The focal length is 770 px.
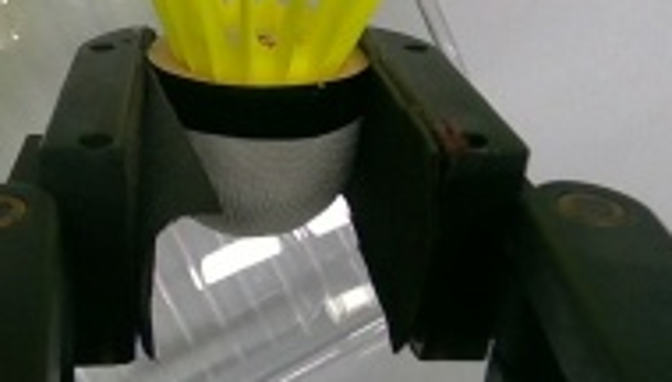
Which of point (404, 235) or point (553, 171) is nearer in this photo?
point (404, 235)

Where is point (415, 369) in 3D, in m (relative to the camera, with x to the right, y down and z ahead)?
(0.023, 0.054, 0.242)

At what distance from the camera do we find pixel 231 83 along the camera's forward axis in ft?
0.308

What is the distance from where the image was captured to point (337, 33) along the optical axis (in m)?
0.092

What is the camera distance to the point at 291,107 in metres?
0.094

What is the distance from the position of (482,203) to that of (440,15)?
0.476 ft

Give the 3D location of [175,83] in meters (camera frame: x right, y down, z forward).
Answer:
(-0.020, -0.014, 0.095)

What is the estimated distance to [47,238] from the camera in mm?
69

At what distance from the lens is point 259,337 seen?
0.734 ft

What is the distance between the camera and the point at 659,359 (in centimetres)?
6.4

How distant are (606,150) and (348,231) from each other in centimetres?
8.4

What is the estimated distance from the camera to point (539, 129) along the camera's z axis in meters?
0.238

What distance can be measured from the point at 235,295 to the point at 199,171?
0.414 ft

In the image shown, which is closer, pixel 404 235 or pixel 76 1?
pixel 404 235

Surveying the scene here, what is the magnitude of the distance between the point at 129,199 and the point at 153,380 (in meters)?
0.151

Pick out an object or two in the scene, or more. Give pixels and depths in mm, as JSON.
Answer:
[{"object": "cork", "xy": [270, 164], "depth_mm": 98}]

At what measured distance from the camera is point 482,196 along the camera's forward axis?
0.085 m

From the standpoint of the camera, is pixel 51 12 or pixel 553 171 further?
pixel 553 171
